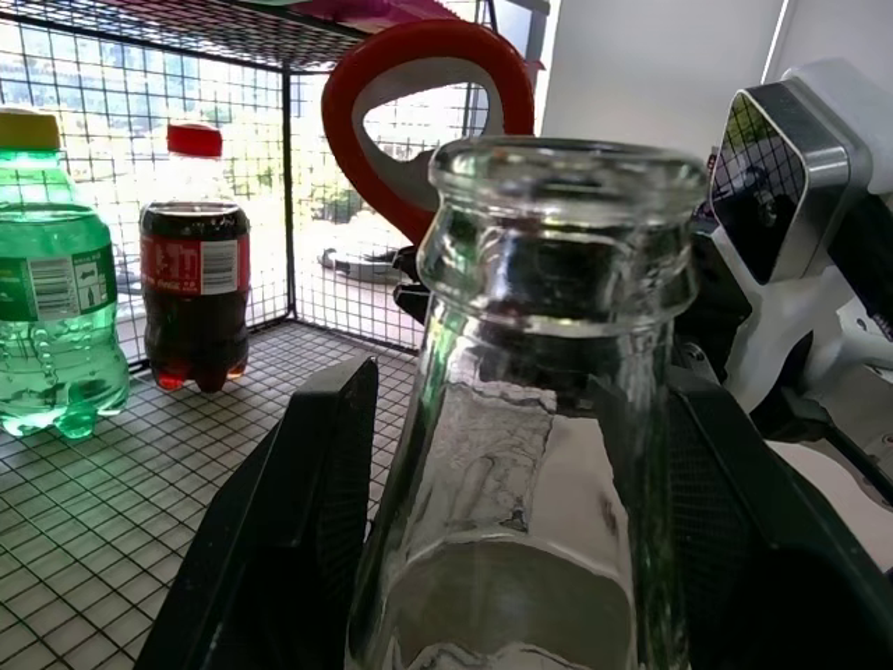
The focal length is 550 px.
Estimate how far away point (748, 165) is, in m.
0.131
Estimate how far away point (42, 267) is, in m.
0.253
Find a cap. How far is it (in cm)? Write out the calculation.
Location: (200, 140)
Endpoints: (168, 140), (221, 140)
Size in the image = 221 − 168 = 53 px
Real size ≈ 2.9 cm
Distance = focal length × real size / size in the image = 550 × 2.9 / 53 = 30.1 cm
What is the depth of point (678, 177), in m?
0.065
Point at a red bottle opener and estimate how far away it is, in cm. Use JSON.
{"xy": [357, 80], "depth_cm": 11.2}
